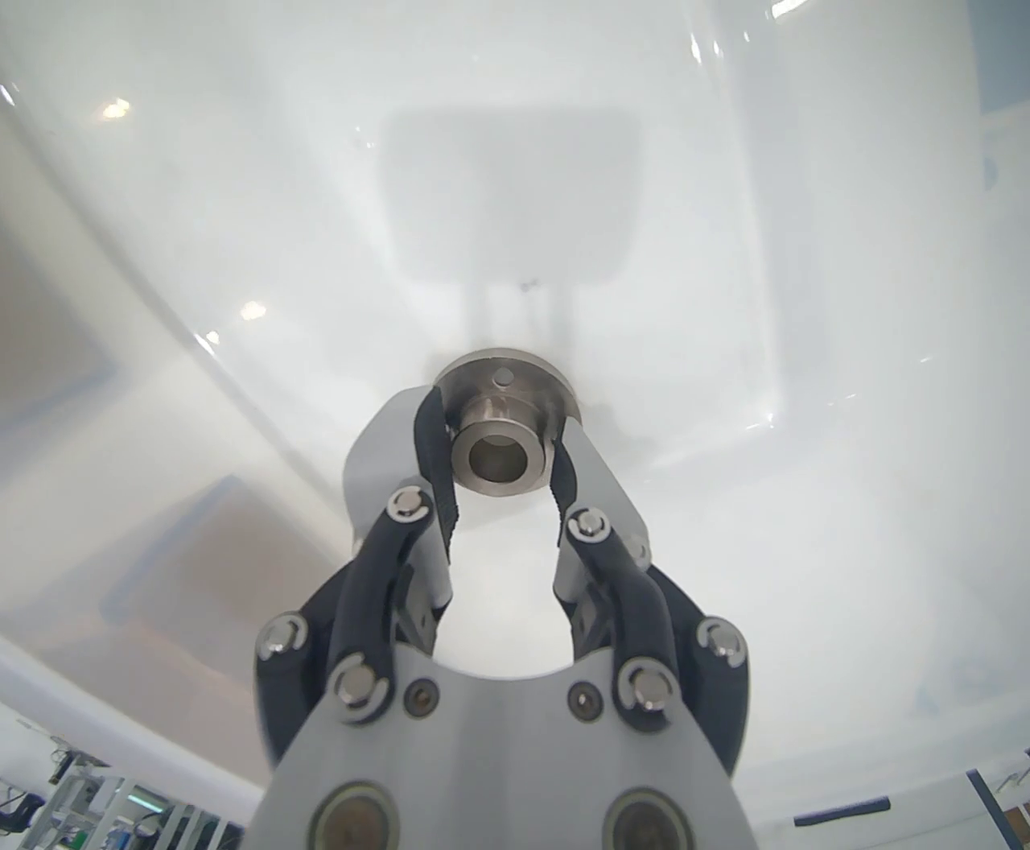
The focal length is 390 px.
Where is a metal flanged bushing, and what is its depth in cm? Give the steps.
Pixel: (505, 399)
Opposite edges: (498, 349), (526, 492)
Apparent size = sqrt((526 - 498)^2 + (492 - 349)^2) = 146 px
True size: about 4.8 cm
Depth = focal length * true size / apparent size = 390 * 4.8 / 146 = 12.8 cm
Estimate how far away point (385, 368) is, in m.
0.133
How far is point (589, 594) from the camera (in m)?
0.081
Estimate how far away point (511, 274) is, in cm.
11.4
